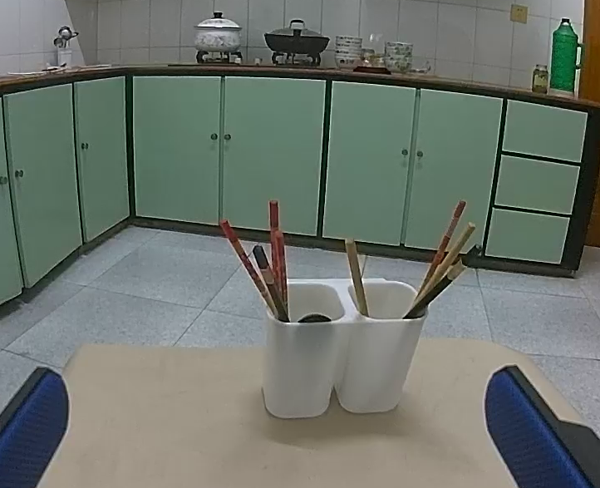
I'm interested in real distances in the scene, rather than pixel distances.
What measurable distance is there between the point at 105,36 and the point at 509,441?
3.167m

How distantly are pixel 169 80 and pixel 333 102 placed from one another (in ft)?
2.474

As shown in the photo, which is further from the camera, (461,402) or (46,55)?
(46,55)

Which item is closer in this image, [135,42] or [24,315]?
[24,315]

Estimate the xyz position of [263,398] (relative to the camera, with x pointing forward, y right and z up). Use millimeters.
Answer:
(507, -36, -159)

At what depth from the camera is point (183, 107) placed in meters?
2.214

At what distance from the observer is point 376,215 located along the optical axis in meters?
2.205

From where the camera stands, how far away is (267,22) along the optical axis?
99.69 inches

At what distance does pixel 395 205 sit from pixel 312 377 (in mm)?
1767

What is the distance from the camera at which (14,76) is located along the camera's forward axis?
1550mm

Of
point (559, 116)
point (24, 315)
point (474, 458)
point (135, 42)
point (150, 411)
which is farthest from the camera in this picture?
point (135, 42)

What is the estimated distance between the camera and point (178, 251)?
7.244ft

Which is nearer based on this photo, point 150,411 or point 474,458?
point 474,458

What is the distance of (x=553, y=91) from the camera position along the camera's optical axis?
198.4cm

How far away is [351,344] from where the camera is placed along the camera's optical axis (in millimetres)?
469

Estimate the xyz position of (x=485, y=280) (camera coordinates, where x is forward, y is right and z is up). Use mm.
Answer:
(2067, 790, -157)

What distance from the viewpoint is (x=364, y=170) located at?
214.5 centimetres

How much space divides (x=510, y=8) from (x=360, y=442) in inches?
97.29

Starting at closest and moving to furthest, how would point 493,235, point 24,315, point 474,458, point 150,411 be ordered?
point 474,458 < point 150,411 < point 24,315 < point 493,235

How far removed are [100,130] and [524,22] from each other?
2.131 metres

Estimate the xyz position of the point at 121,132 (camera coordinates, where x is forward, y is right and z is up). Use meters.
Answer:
(2.240, -0.829, 0.519)

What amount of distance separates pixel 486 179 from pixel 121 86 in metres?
1.677

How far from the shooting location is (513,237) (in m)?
2.097
